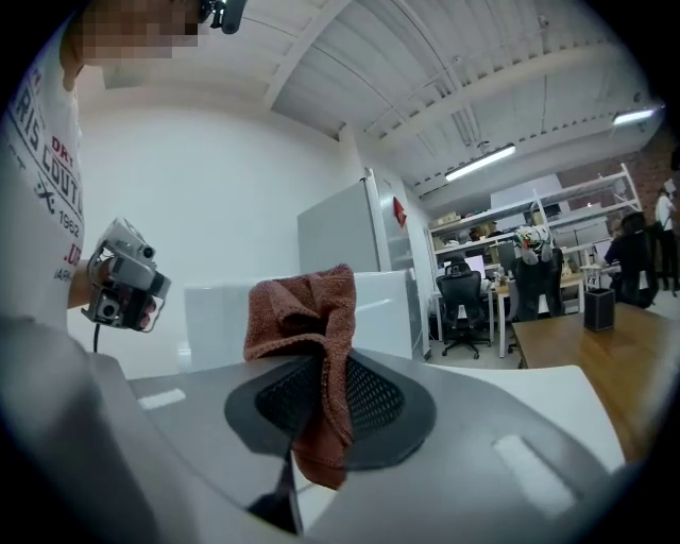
### What depth does the camera see the point at <239, 218> at? [cm] No need to be exact. Number only.
89

### What depth does the camera see the point at <388, 286> at? [cm] No need to be exact. Number only.
24

### What depth does the camera see the point at <356, 268> at? [cm] No need to be exact. Number only.
72

### What depth does the camera see the point at <366, 310> at? [cm] No need to be exact. Number only.
20

### What depth does the camera see the point at <463, 208> at? [cm] No need to be exact. Number only.
306

### What depth does the camera see the point at <239, 163> at? [cm] No need to be exact. Number only.
93

### Give me the depth of the point at <482, 283>. [cm] No need to be exact. Number only.
165

